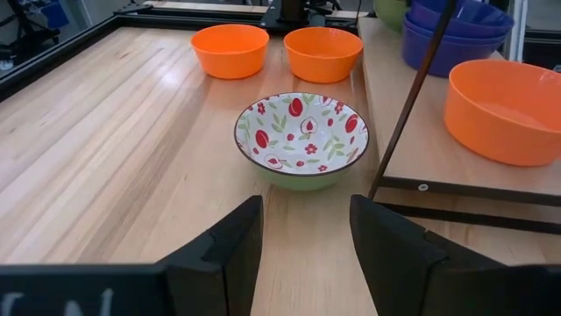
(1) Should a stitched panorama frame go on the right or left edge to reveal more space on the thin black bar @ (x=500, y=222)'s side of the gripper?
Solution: right
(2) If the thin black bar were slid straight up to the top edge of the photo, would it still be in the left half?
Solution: no
